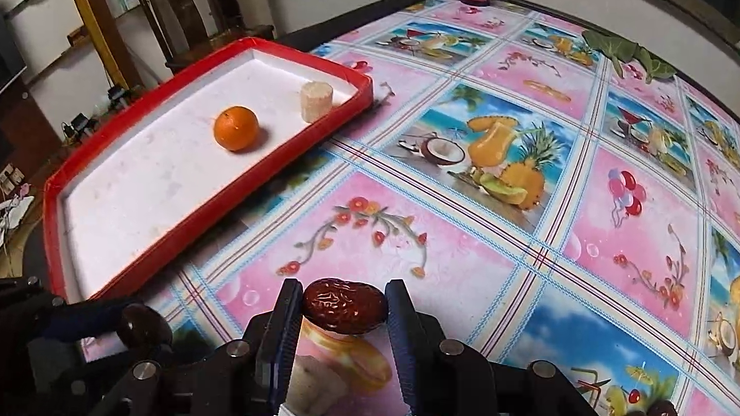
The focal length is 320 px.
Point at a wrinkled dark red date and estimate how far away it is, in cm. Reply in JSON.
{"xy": [343, 307], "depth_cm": 11.7}
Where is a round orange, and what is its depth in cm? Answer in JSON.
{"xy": [234, 127], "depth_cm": 22.7}
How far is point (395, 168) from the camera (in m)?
0.220
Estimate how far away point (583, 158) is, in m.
0.198
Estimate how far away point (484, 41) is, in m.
0.342
